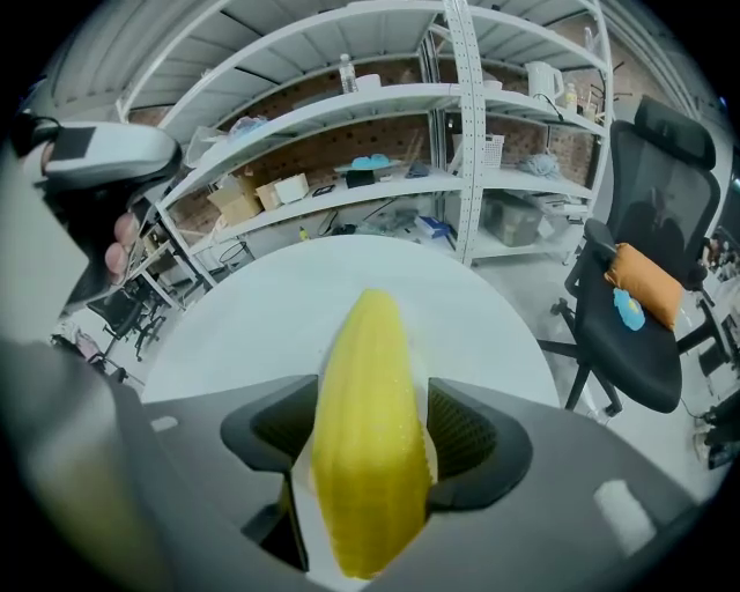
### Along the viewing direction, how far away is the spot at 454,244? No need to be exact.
Its depth is about 99 cm.

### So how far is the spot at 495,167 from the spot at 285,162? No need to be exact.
Approximately 147 cm.

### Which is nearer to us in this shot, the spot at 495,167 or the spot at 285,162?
Pretty sure it's the spot at 495,167.

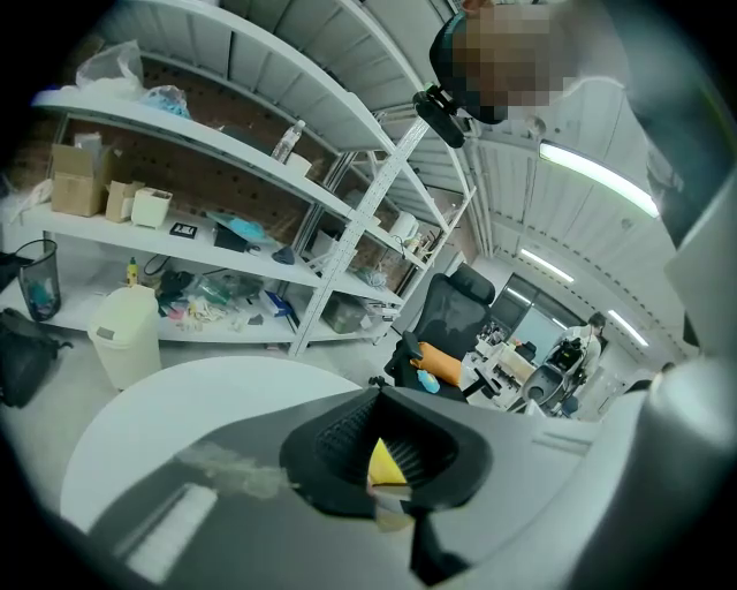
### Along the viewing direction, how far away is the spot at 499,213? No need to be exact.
Its depth is about 254 cm.

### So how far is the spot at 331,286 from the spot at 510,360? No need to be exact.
Approximately 221 cm.

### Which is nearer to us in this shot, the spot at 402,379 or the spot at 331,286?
Pretty sure it's the spot at 402,379.

